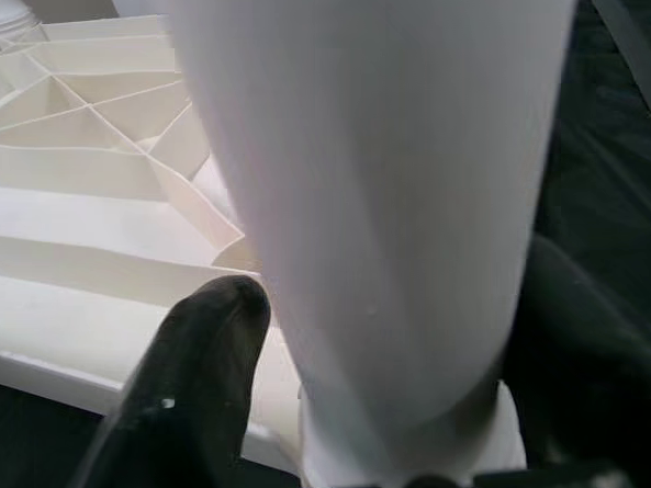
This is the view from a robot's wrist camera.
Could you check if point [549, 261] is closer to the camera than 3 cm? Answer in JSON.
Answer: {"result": false}
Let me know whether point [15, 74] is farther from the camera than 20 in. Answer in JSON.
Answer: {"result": false}
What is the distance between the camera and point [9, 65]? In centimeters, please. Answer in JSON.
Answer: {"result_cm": 39.6}
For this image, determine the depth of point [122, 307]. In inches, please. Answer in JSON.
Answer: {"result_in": 8.2}
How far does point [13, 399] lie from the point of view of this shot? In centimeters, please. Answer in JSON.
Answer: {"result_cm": 18.6}
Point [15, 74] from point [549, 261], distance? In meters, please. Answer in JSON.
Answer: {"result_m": 0.478}
